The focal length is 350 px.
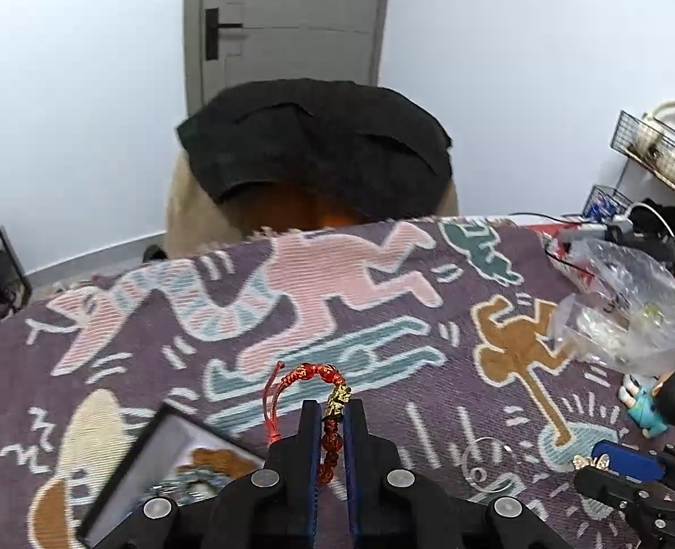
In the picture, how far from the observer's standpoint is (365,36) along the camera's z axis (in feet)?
4.494

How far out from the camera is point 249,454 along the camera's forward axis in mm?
191

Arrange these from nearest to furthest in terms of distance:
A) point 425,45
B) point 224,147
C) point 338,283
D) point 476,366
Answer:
point 476,366, point 338,283, point 224,147, point 425,45

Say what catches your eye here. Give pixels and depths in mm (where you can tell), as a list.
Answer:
- open black jewelry box (140, 470): 174 mm
- red beaded bracelet (330, 436)
- patterned rug (213, 334): 317 mm

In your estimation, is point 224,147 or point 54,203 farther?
point 54,203

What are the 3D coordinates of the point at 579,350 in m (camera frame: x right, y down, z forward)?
(0.264, 0.073, 0.306)

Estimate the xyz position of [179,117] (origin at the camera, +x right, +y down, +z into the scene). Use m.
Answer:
(-0.663, -0.695, 1.282)

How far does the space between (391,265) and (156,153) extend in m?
1.361

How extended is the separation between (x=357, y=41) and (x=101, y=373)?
5.434ft

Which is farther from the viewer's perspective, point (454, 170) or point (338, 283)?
point (454, 170)

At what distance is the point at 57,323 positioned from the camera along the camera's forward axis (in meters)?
0.285

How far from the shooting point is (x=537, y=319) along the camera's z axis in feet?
1.220

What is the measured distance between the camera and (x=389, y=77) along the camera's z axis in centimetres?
144.2

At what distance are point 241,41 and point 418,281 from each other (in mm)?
1344

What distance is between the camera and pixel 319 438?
93 millimetres

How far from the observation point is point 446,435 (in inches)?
10.05

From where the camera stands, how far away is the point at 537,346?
338 millimetres

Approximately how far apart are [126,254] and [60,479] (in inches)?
63.45
